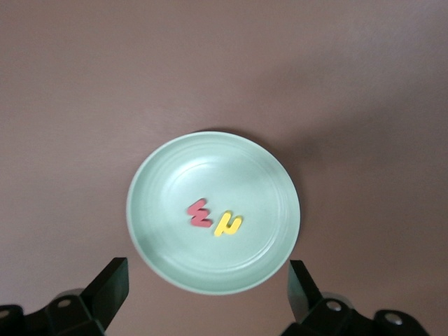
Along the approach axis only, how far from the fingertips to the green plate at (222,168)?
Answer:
The green plate at (222,168) is 15.7 cm ahead.
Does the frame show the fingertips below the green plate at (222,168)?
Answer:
Yes.
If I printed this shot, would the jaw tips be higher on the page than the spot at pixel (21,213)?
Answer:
No.
